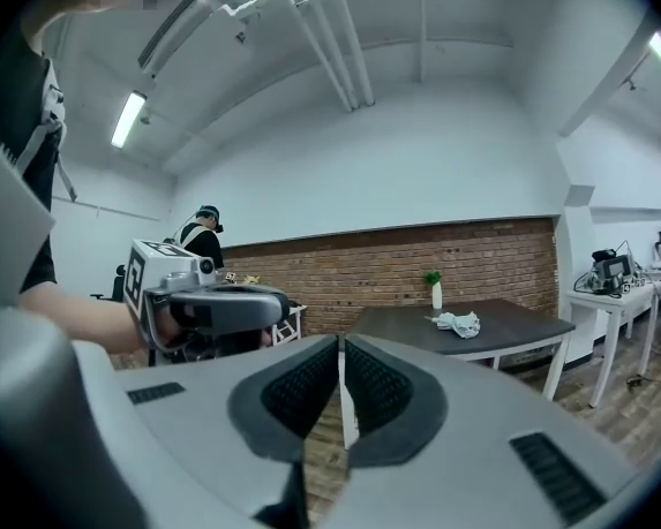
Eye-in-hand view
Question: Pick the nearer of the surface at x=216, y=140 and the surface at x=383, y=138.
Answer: the surface at x=383, y=138

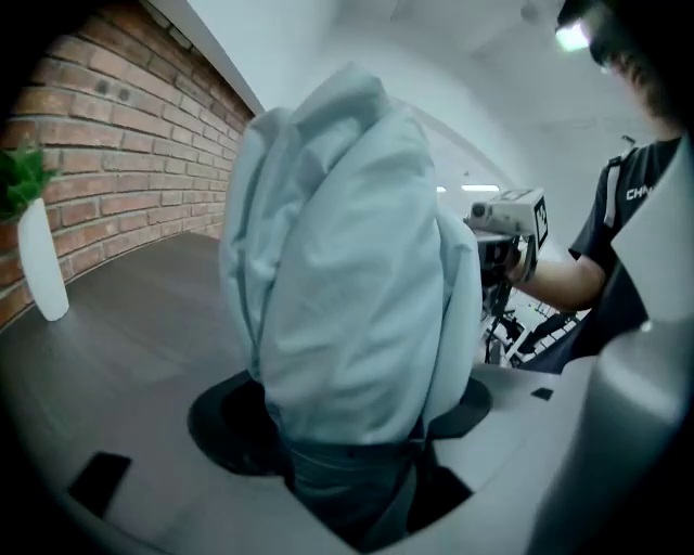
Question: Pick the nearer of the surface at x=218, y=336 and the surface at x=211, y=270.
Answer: the surface at x=218, y=336

